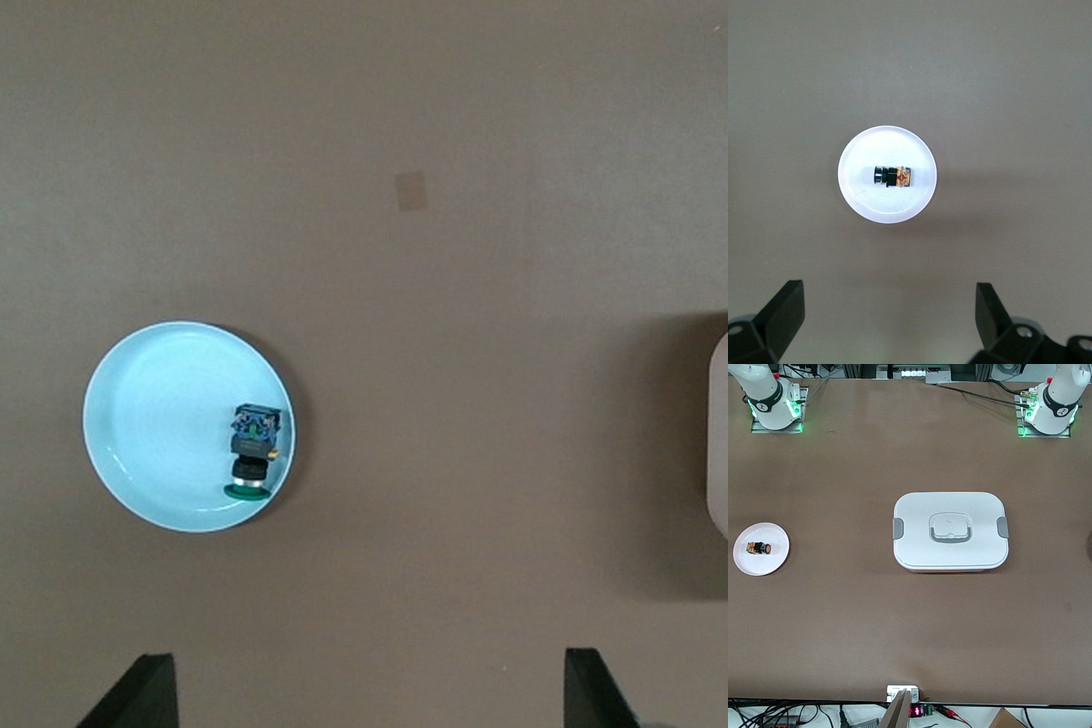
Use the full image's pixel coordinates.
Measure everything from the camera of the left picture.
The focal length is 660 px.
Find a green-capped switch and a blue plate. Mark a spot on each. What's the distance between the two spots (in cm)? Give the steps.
Green-capped switch: at (255, 452), depth ≈ 55.1 cm
Blue plate: at (148, 426), depth ≈ 57.8 cm
Offset in the image plane ≈ 10.3 cm
Depth offset = 57.8 − 55.1 = 2.7 cm
Total distance = √(offset in the image plane² + depth offset²) = √(10.3² + 2.7²) = 10.6 cm
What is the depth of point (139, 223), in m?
0.55
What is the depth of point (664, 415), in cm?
56.0
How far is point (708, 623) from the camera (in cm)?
59.3
